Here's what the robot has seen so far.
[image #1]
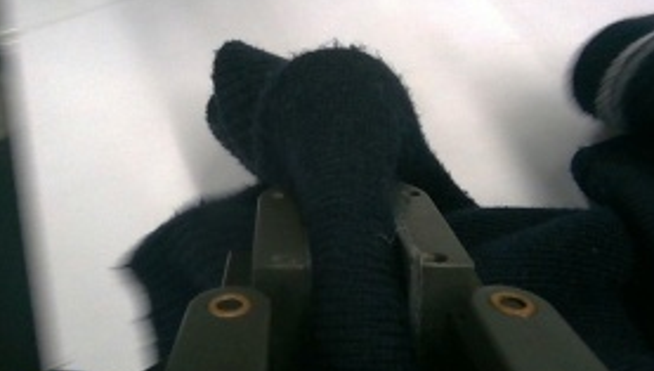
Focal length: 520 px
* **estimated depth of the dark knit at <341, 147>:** 10 cm
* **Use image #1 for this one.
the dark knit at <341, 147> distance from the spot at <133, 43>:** 15 cm
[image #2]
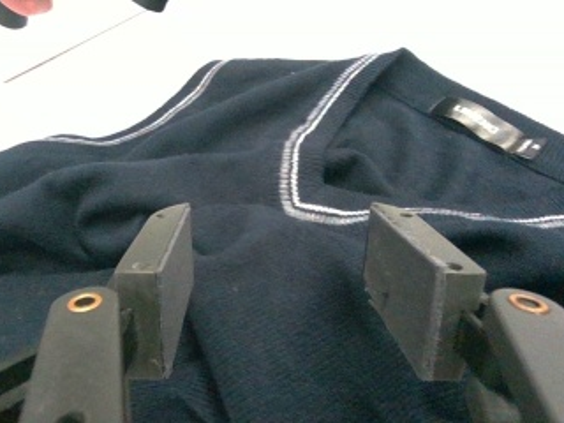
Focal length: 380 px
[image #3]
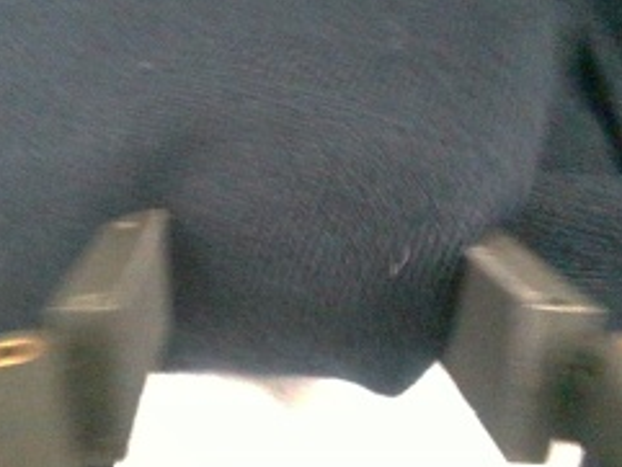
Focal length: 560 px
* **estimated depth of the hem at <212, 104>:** 11 cm
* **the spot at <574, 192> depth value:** 10 cm
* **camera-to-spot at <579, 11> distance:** 14 cm
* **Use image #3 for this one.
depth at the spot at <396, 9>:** 11 cm
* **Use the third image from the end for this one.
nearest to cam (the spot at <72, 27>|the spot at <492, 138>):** the spot at <492, 138>
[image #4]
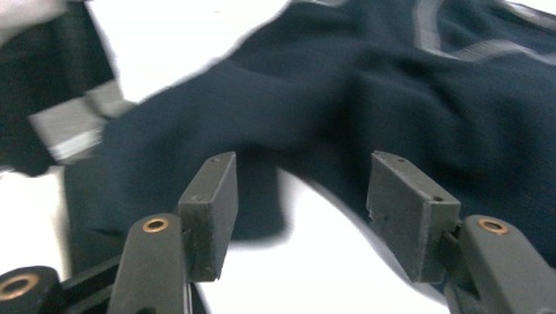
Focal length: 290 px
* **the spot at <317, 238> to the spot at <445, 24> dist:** 25 cm
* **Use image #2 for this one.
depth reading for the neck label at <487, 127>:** 25 cm
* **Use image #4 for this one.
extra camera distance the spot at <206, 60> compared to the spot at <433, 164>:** 14 cm
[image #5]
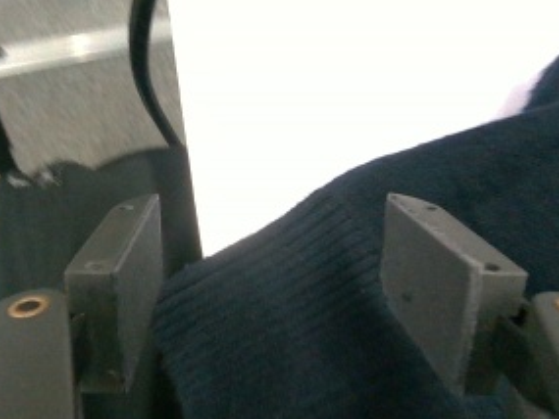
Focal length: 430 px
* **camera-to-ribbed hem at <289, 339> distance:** 13 cm
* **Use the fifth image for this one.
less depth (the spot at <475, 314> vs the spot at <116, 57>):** the spot at <475, 314>
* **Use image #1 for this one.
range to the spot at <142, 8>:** 22 cm
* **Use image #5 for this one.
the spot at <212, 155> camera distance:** 16 cm
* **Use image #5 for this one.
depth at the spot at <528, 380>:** 7 cm
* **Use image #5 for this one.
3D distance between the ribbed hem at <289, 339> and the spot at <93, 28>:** 123 cm
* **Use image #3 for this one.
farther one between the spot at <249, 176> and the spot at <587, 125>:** the spot at <587, 125>
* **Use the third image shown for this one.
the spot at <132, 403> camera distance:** 7 cm
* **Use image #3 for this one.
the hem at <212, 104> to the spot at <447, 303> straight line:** 6 cm
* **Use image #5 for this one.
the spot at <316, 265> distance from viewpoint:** 14 cm
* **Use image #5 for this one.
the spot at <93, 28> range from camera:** 111 cm
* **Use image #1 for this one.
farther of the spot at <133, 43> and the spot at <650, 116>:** the spot at <133, 43>
